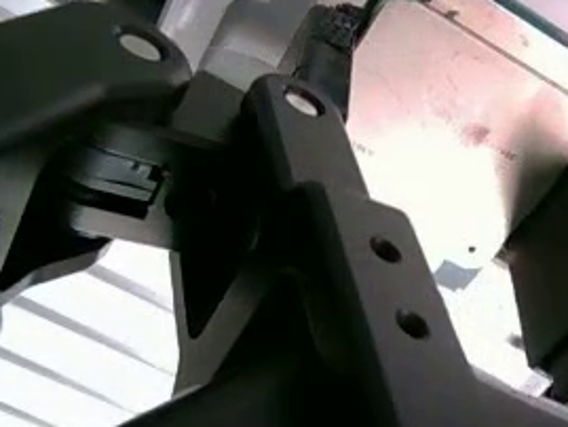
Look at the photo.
How far does pixel (526, 326) lie from the point of view of this shot? Measure in inches. No need to be exact. Number only. 6
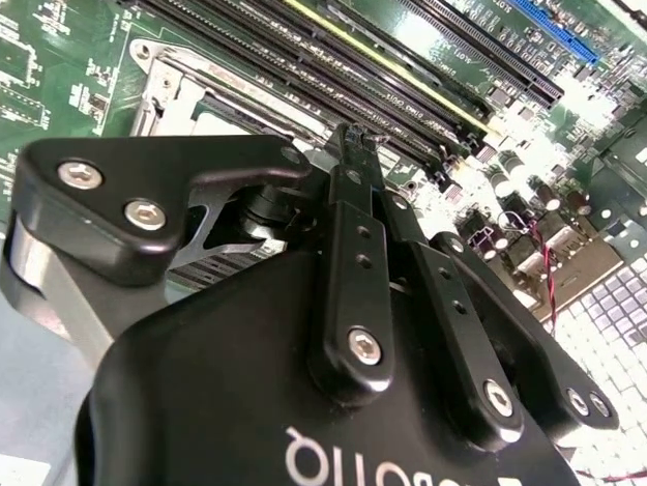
How far does pixel (336, 127) lie from the point of view of this shot? Measure in inches. No need to be exact. Number only. 6
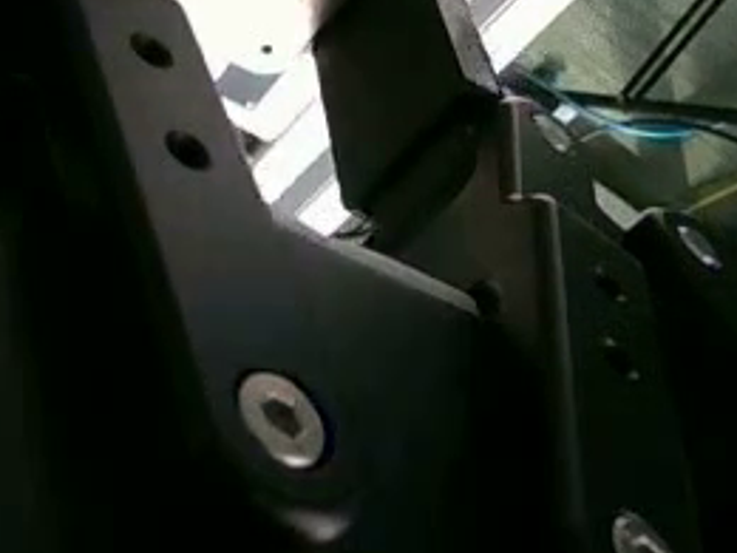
How far does pixel (352, 55) lie from the point of view of this shot? Measure in inches. No need to be exact. Number only. 6
